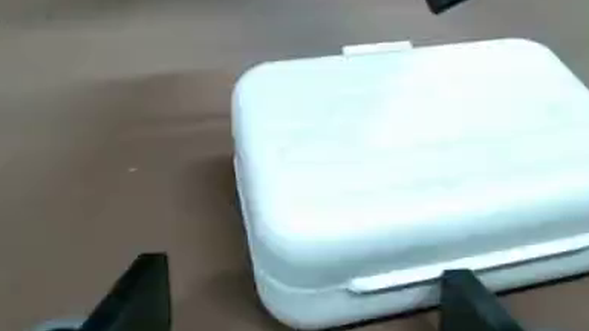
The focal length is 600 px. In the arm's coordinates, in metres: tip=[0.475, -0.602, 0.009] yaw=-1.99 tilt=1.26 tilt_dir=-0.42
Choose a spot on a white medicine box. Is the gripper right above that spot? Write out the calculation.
White medicine box: pixel (432, 166)
Going straight down, the gripper lands at: (310, 274)
Offset right in the picture ≈ 0.030 m
Offset up in the picture ≈ 0.006 m
Picture right, in the arm's axes = (cos(yaw), sin(yaw)) = (cos(-1.99), sin(-1.99)) = (-0.407, -0.913)
Picture up, in the arm's axes = (-sin(yaw), cos(yaw)) = (0.913, -0.407)
Move = offset right * picture right + offset up * picture up = 0.030 * (-0.407, -0.913) + 0.006 * (0.913, -0.407) = (-0.007, -0.030) m
New position = tip + move = (0.475, -0.602) + (-0.007, -0.030) = (0.468, -0.632) m
Distance to move = sqrt((-0.007)^2 + (-0.030)^2) = 0.031 m
Lined up (within 0.02 m)? 0.031 >= 0.02, so no
